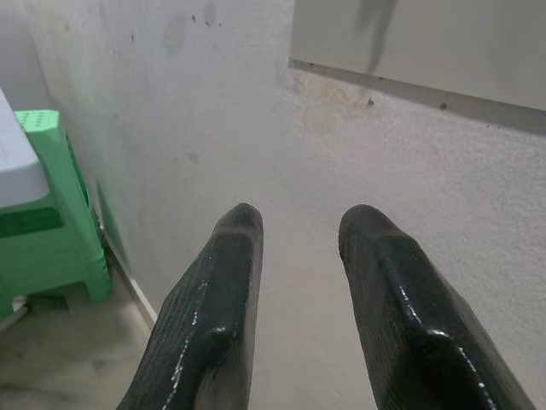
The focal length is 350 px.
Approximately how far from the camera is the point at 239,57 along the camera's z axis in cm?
35.6

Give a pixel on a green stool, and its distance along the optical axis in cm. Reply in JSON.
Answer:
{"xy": [50, 214], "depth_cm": 97.4}

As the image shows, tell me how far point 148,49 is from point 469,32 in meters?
0.477

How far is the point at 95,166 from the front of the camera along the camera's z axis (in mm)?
1091

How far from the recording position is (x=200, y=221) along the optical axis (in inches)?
21.38

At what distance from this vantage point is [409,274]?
2.58 inches

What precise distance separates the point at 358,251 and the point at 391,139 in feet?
0.582

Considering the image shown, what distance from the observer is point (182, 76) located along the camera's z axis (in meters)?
0.465

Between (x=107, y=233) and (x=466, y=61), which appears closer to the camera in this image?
(x=466, y=61)

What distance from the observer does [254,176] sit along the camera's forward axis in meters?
0.387

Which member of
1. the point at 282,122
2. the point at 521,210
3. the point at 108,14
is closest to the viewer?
the point at 521,210

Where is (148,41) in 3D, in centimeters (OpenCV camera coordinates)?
(-18.6, -23.6, 52.5)

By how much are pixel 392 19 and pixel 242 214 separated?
0.632ft

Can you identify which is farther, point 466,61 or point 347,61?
point 347,61

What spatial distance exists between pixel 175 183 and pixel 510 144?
0.498 meters

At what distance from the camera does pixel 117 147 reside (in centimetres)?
83.9

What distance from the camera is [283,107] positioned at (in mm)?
321

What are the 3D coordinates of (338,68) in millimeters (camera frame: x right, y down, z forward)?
(49, -97, 261)
